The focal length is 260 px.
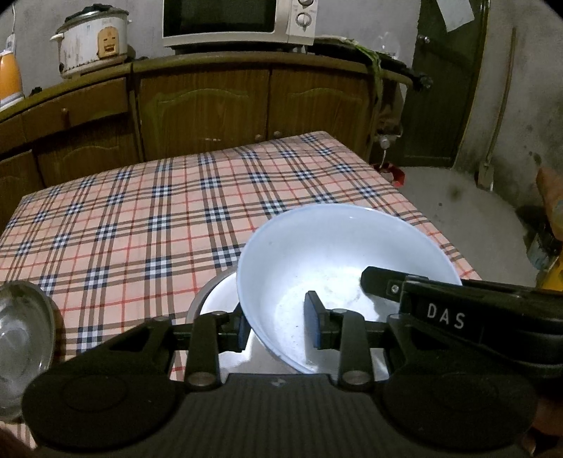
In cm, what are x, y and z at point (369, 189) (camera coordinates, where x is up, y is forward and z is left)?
(10.9, 52.7, -18.9)

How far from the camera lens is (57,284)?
0.937 ft

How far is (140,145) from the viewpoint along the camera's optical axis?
654 mm

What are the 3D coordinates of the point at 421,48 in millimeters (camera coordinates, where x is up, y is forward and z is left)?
(1184, 1116, -869)

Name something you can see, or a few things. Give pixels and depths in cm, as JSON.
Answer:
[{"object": "steel dish", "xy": [215, 299], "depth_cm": 24.7}, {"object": "wooden cabinet", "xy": [211, 106], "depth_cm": 64.6}, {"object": "pale blue bowl", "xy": [338, 261], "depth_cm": 18.7}, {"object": "plaid table", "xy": [141, 218], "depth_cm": 40.9}]

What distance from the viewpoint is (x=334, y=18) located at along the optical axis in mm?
902

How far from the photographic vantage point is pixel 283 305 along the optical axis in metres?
0.16

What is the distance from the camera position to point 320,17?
0.89 meters

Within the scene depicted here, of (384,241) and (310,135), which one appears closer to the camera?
(384,241)

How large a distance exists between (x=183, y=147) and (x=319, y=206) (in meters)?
0.66

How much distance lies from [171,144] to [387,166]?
3.174 ft

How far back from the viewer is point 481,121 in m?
1.58

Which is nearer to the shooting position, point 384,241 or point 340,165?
point 384,241

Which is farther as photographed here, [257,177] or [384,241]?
[257,177]

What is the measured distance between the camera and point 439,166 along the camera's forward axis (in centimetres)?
185.5

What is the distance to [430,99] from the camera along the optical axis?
1409mm

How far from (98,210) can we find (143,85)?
379mm

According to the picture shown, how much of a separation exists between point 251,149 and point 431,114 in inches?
63.23
